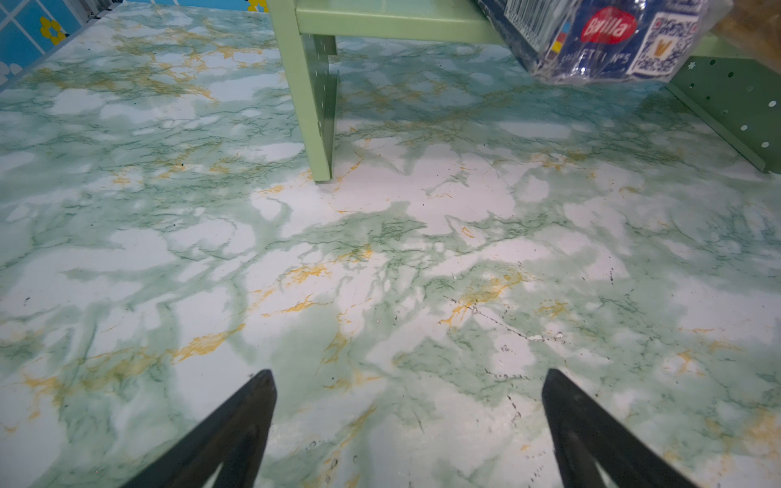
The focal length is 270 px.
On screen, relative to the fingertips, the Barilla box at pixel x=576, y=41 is higher.
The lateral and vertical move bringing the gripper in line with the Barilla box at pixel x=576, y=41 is 64 mm right and 99 mm up.
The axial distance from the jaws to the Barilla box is 58 mm.
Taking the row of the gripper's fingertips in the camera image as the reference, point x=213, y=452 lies below it.
